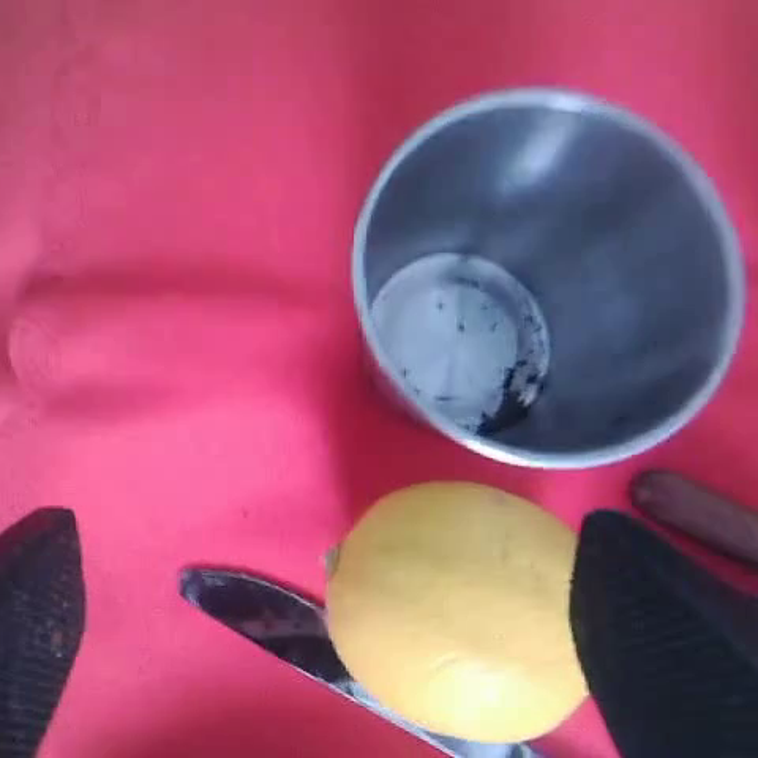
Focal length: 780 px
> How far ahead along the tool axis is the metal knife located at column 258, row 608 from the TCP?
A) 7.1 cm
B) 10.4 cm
A)
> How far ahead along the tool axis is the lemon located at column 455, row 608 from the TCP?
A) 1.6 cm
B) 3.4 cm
B)
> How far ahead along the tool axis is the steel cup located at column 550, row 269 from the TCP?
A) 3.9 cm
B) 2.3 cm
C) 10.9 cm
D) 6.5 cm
C)
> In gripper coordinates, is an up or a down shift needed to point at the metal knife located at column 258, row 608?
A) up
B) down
B)
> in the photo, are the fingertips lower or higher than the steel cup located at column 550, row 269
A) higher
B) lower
B)
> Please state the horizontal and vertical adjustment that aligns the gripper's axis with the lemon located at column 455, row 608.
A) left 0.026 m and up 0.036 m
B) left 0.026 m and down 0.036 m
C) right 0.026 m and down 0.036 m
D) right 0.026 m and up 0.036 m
C)
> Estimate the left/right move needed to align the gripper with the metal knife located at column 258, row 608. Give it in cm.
left 1.9 cm
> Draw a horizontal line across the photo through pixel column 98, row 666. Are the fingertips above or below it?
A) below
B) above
B)
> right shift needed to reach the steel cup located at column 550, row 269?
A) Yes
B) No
A)
